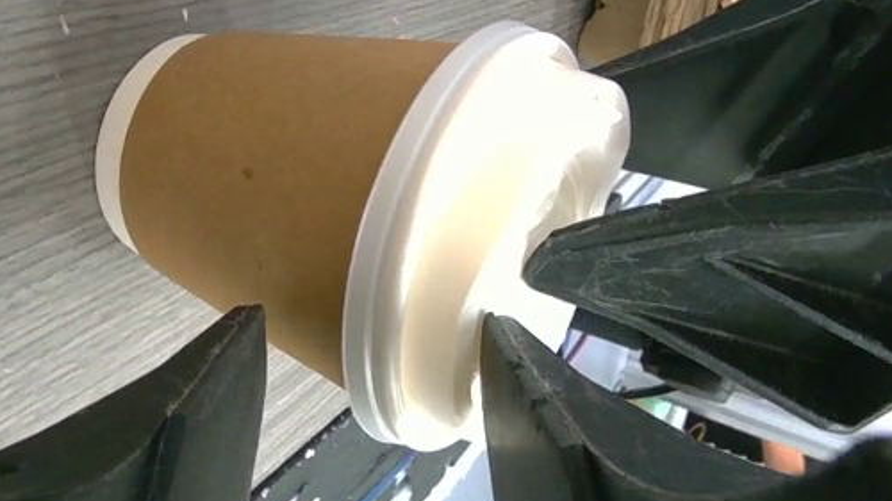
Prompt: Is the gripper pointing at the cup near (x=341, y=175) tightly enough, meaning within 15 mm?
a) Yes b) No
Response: b)

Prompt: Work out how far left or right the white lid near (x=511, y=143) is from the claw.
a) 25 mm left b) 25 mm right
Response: b)

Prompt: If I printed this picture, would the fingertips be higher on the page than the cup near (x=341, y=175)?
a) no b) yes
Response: a)

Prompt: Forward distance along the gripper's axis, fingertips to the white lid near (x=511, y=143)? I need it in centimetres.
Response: 1.4 cm

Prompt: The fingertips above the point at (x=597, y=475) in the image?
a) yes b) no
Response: a)

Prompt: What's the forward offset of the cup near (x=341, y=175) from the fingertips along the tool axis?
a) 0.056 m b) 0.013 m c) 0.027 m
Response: b)

